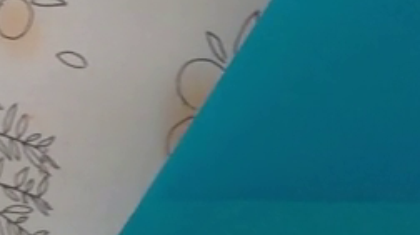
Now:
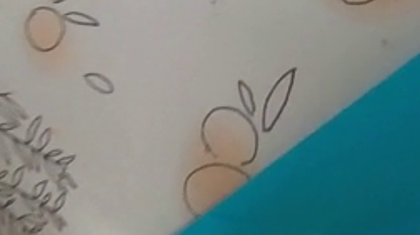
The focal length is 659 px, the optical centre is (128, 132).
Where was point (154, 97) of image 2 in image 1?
[127, 63]
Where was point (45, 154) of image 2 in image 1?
[24, 141]
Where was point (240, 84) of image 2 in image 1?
[208, 34]
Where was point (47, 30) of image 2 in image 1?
[15, 19]
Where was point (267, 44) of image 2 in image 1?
out of view
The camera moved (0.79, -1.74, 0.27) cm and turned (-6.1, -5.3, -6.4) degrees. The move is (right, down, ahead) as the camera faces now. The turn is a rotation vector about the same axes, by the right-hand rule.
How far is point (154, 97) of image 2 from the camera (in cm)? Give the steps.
In image 1: (127, 63)
Lens distortion: small
With the camera's turn undone = (127, 63) rotated by (6.1, 5.3, 6.4) degrees = (200, -6)
Shift in y = -6 - 97 = -103 px
Pixels from centre = -6 - 132 = -138 px
Depth = (focal length · move down - pixels from centre · move ahead) / shift = (659 · (-1.74) - (-138) · 0.27) / (-103) = (-1146.66 - (-37.26)) / (-103) = -1109.4 / (-103) = 10.8 cm
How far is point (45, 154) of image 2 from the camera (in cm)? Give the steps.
In image 1: (24, 141)
Lens distortion: small
With the camera's turn undone = (24, 141) rotated by (6.1, 5.3, 6.4) degrees = (89, 63)
Shift in y = 63 - 154 = -91 px
Pixels from centre = 63 - 132 = -69 px
Depth = (focal length · move down - pixels from centre · move ahead) / shift = (659 · (-1.74) - (-69) · 0.27) / (-91) = (-1146.66 - (-18.63)) / (-91) = -1128.03 / (-91) = 12.4 cm
